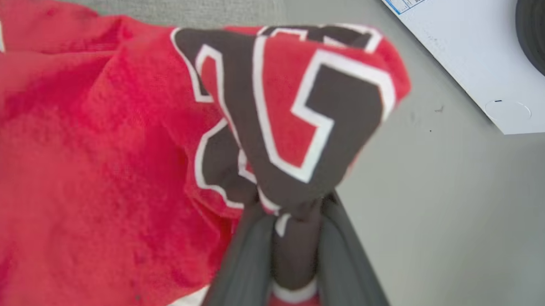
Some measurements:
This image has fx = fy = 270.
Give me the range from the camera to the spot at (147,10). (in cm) 16.2 centimeters.
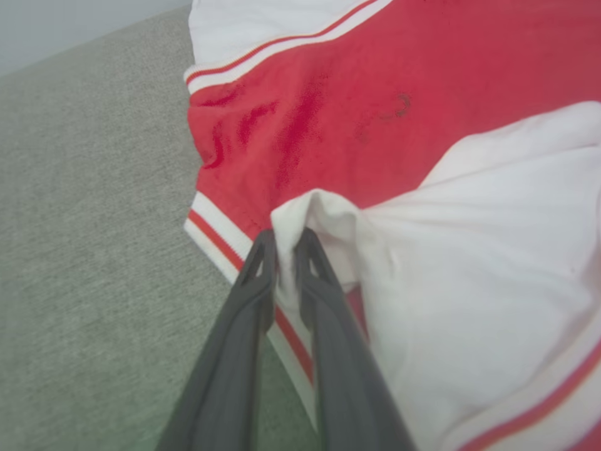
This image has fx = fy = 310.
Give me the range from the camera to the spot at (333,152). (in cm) 13.4 centimeters.
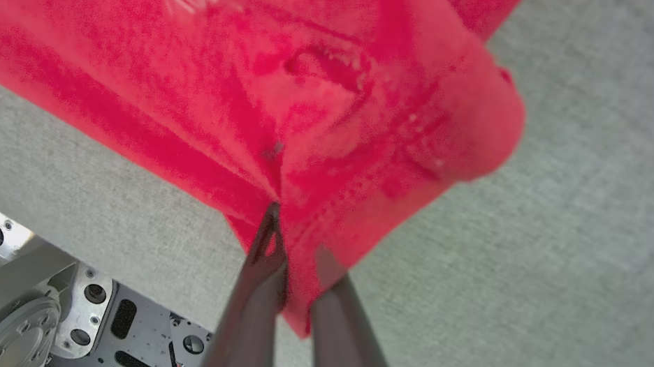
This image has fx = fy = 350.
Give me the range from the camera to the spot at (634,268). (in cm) 11.0 centimeters.
